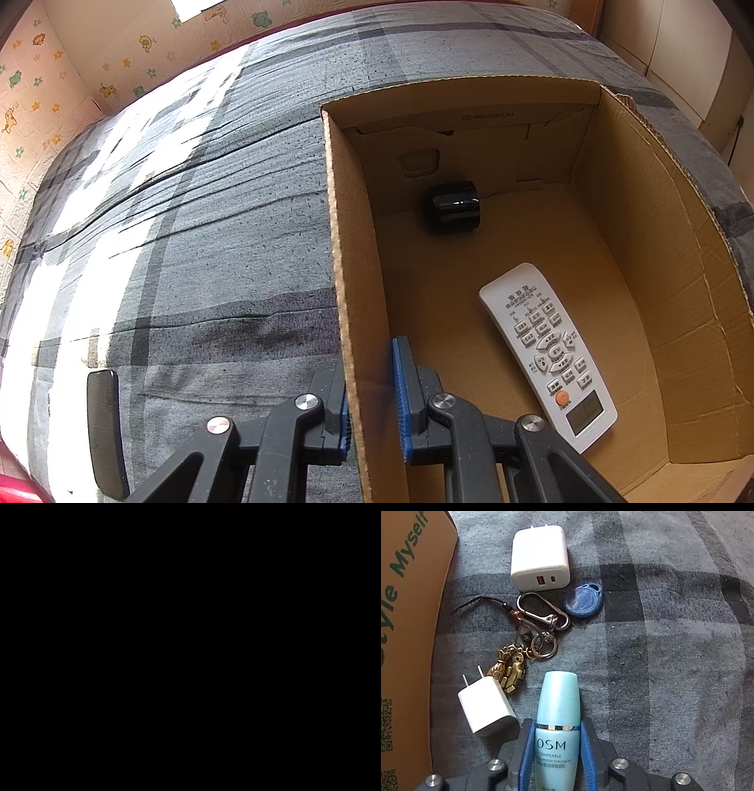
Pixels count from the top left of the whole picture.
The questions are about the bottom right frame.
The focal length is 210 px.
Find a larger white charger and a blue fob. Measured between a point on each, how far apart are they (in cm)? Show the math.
Larger white charger: at (540, 559), depth ≈ 13.3 cm
Blue fob: at (583, 600), depth ≈ 14.3 cm
Offset across the image ≈ 4.2 cm
Depth offset = 14.3 - 13.3 = 1.0 cm
Total distance = √(offset across the image² + depth offset²) = √(4.2² + 1.0²) = 4.3 cm
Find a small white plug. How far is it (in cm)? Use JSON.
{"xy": [488, 709], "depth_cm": 11.9}
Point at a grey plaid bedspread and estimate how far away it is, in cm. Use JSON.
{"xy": [681, 638], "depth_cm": 12.9}
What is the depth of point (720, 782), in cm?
10.7
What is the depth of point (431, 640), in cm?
14.3
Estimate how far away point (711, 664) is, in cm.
12.3
